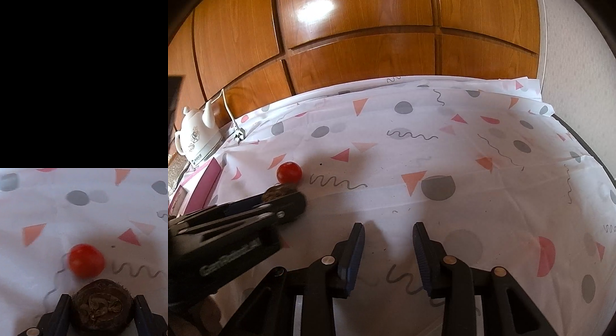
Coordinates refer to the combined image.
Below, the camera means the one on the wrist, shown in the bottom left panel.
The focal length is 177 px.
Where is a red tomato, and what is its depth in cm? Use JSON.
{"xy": [87, 260], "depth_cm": 13.6}
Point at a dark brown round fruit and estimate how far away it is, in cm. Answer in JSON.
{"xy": [102, 312], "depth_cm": 10.1}
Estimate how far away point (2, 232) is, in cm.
15.7
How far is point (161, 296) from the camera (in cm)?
14.4
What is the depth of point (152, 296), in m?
0.143
